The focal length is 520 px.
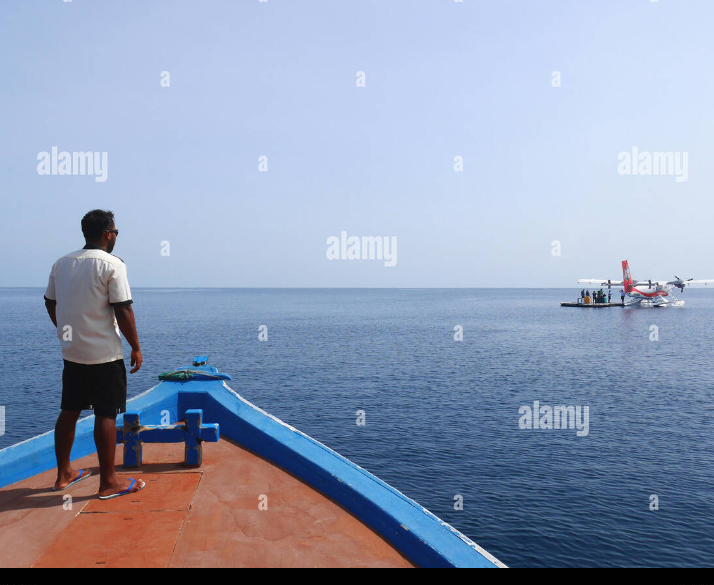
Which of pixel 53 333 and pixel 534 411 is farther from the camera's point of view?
pixel 53 333

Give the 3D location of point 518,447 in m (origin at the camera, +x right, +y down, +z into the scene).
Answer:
(5.47, 5.25, 17.71)

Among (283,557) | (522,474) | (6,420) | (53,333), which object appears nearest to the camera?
(283,557)

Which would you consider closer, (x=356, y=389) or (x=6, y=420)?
(x=6, y=420)

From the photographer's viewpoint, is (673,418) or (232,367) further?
(232,367)

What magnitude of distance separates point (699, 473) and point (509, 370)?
18778mm

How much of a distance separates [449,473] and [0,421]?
1829 centimetres

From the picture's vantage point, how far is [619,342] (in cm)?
5213

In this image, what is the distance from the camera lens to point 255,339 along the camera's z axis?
56238 mm

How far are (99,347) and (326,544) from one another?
8.11 ft

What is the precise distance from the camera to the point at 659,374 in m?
33.0

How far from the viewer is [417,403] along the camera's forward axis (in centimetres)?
2456

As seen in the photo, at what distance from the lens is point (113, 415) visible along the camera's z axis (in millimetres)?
4657

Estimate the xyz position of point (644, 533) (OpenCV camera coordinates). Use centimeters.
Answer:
(635, 533, 1161)

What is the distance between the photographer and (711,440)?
18743 millimetres

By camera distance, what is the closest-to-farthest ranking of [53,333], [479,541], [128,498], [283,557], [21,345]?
[283,557] → [128,498] → [479,541] → [21,345] → [53,333]

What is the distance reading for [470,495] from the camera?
13.6 metres

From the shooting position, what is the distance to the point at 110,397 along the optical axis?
4566 mm

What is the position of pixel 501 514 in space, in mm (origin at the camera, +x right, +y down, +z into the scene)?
(3446, 5275, 12510)

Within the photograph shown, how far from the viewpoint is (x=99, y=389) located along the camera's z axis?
14.8 ft

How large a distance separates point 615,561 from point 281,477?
332 inches

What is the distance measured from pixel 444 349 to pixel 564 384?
54.3 feet
